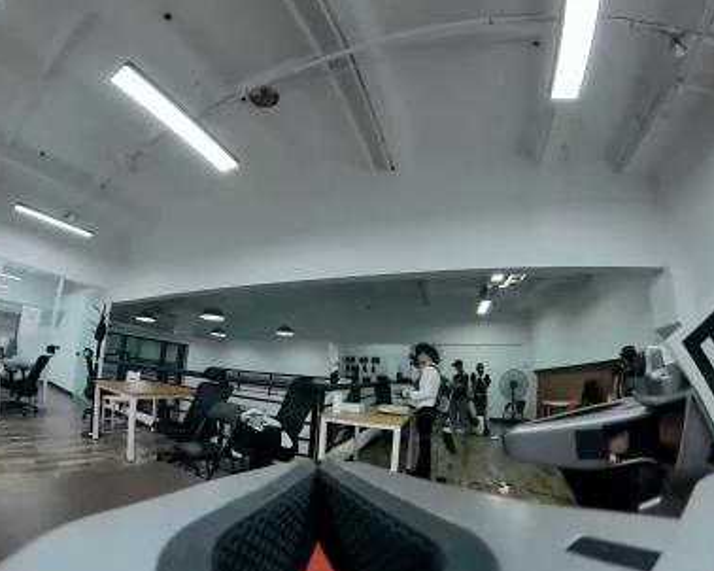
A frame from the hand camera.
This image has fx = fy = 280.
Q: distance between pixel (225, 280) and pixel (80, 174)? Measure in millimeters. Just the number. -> 2767
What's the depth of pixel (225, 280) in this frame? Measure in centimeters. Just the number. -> 333.2
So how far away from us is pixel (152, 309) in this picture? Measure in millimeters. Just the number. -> 4559
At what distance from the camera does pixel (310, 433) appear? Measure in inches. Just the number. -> 99.0
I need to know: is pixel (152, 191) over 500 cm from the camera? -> nope
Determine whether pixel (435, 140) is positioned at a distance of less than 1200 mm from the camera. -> nope
